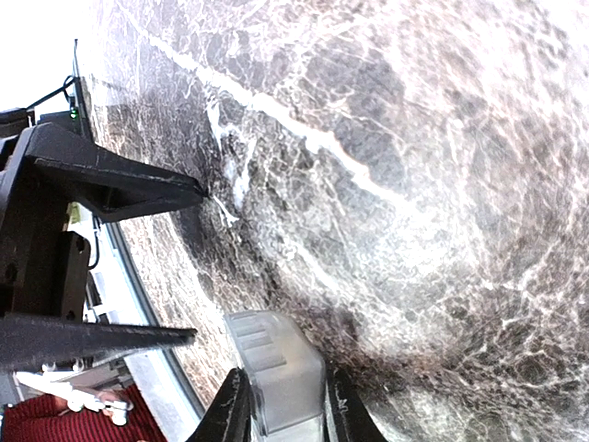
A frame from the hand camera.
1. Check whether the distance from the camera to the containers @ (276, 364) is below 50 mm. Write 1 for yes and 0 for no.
0
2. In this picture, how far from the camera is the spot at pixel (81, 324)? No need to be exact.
About 88 mm from the camera.
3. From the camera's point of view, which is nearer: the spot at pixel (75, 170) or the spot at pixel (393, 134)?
The spot at pixel (393, 134) is closer.
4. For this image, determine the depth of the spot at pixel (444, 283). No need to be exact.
62 mm or so.
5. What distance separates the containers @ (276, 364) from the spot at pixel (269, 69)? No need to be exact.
I get 85 mm.
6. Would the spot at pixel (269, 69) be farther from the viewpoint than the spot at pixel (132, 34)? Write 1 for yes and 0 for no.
0
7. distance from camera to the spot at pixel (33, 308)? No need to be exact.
The camera is 106 mm from the spot at pixel (33, 308).
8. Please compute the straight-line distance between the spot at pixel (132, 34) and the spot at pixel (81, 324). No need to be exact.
188 mm or so.
